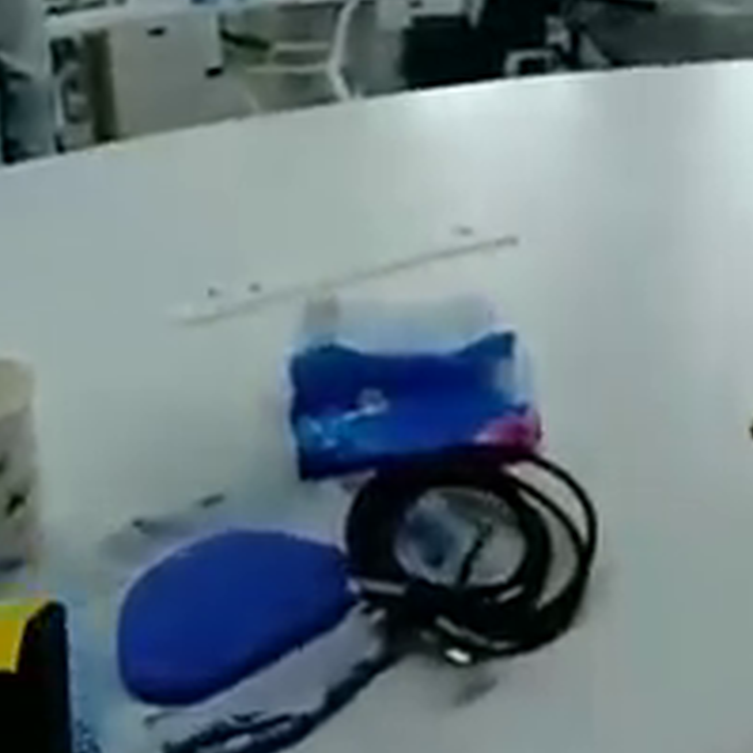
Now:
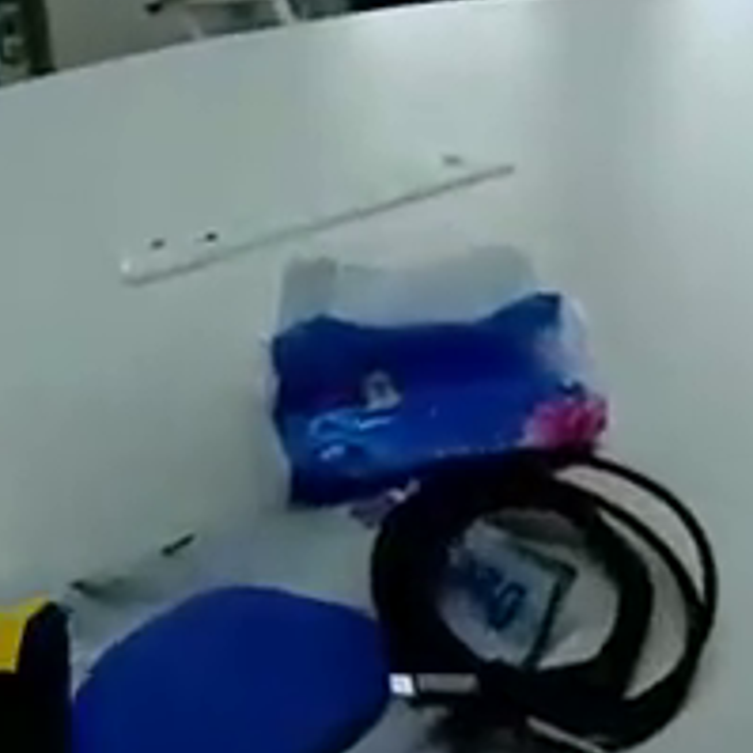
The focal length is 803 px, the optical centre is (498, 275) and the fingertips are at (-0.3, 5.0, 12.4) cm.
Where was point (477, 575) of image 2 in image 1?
[423, 528]
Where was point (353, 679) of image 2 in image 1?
[325, 590]
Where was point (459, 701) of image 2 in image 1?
[398, 605]
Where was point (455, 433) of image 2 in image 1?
[426, 433]
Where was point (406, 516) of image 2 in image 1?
[375, 490]
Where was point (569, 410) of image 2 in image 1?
[514, 422]
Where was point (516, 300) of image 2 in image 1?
[481, 338]
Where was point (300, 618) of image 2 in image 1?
[291, 551]
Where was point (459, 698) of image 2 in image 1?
[399, 601]
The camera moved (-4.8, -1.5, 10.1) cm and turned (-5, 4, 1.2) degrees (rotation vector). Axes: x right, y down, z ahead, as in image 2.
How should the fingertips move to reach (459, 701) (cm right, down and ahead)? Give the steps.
Match in image 1: (398, 605)
Lens distortion: too large to triangulate
Estimated depth ≈ 19.7 cm
Right of the camera ≈ -1.1 cm
Down from the camera ≈ 11.6 cm
Offset = (right, down, depth) - fingertips = (-1.1, 11.6, 19.7) - (-0.3, 5.0, 12.4) = (-0.8, 6.6, 7.3) cm
Would the fingertips close on that exact spot? no
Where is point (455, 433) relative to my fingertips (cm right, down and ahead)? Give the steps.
Match in image 1: (426, 433)
Lens distortion: small
With the camera's turn undone = (426, 433) rotated by (5, -4, -1.2) degrees = (373, 364)
Disparity in x = 373 - 455 = -82 px
Pixels from centre = 373 - 498 = -125 px
Depth = (focal length · move right - pixels from centre · move ahead) / disparity = (803 · (-4.8) - (-125) · 10.1) / (-82) = (-3854.4 - (-1262.5)) / (-82) = -2591.9 / (-82) = 31.6 cm
Right of the camera = (x - centre x) · depth / focal length = (455 - 498) · 31.6 / 803 = -1.7 cm
Down from the camera = (y - centre y) · depth / focal length = (433 - 275) · 31.6 / 803 = 6.2 cm
Offset = (right, down, depth) - fingertips = (-1.7, 6.2, 31.6) - (-0.3, 5.0, 12.4) = (-1.4, 1.2, 19.2) cm
Would the fingertips close on that exact spot? no
